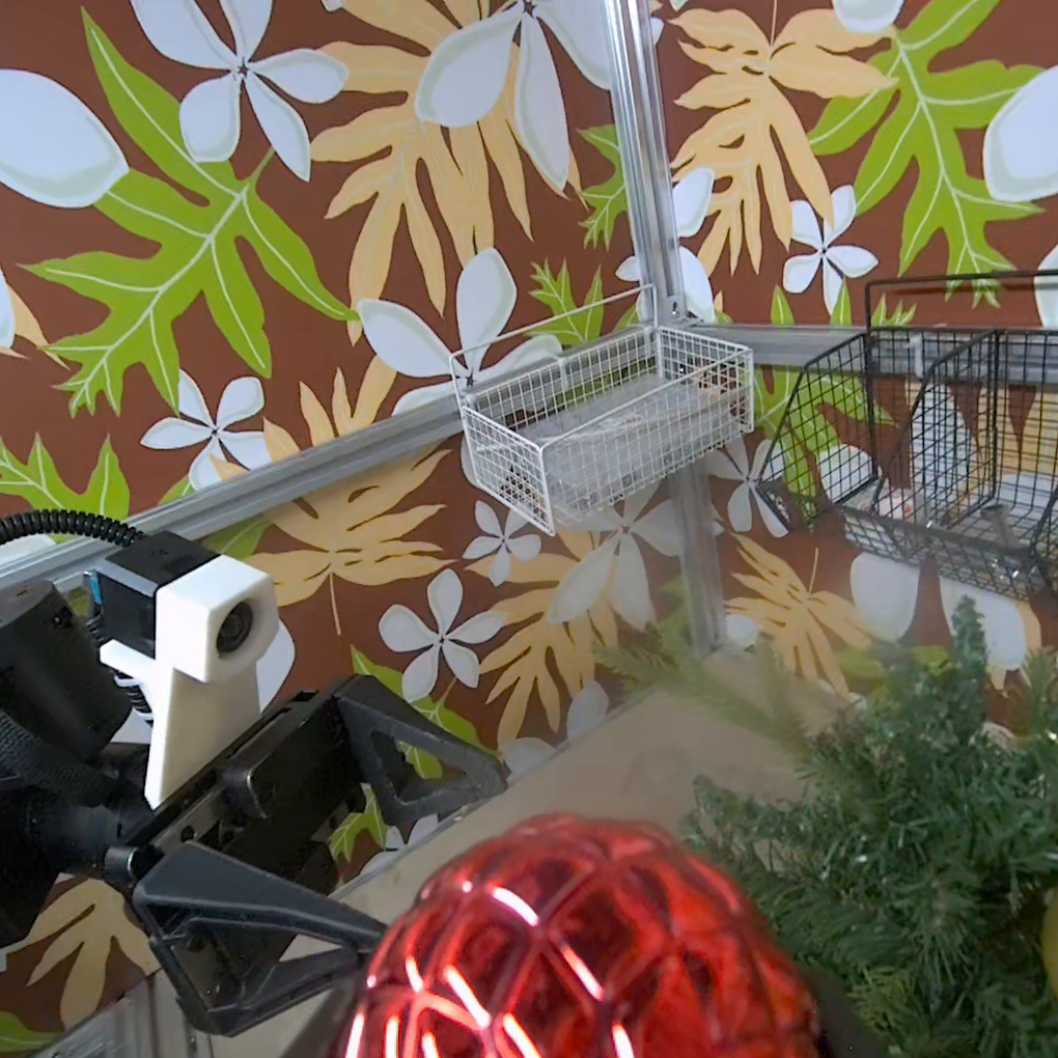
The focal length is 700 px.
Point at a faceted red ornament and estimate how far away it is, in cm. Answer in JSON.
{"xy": [581, 1056], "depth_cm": 6.4}
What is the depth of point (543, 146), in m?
0.686
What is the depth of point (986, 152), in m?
0.485
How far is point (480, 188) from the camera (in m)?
0.664
